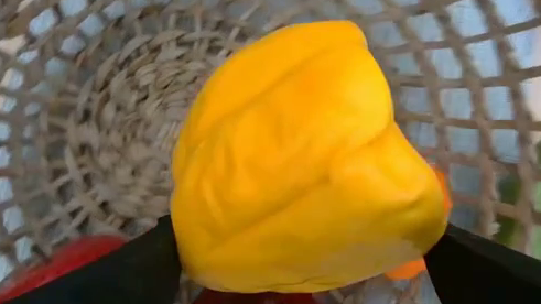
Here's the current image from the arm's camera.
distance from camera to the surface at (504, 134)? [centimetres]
approximately 18.7 centimetres

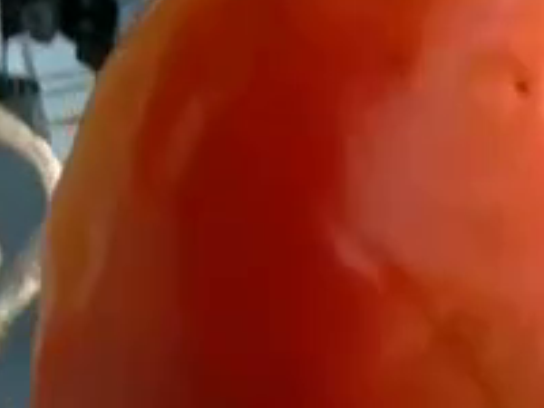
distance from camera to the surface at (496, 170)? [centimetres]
approximately 6.5 centimetres

